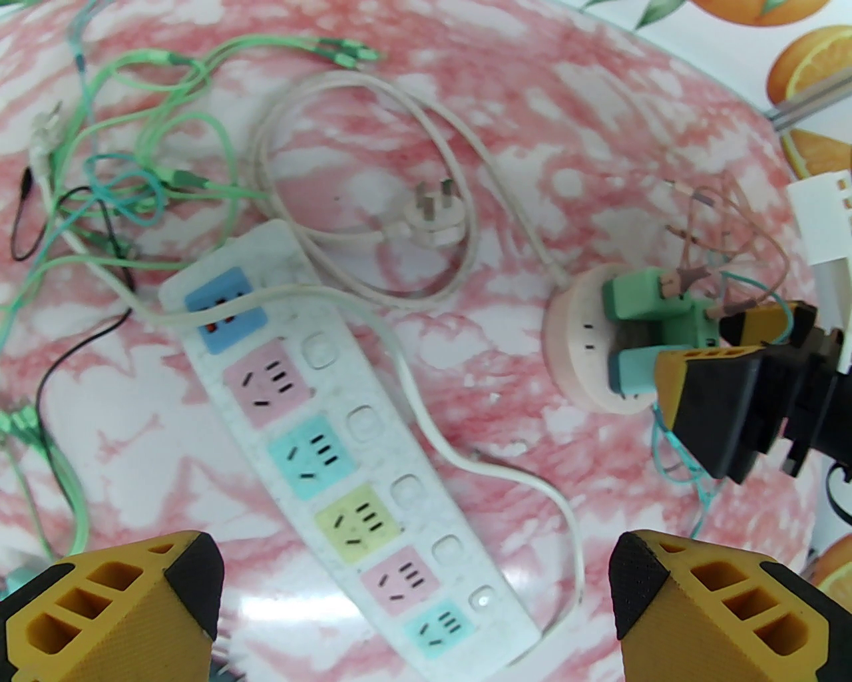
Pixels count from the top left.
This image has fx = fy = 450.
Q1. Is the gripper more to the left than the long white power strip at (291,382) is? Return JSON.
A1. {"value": false}

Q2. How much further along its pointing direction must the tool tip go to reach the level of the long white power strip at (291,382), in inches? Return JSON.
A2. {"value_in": 4.8}

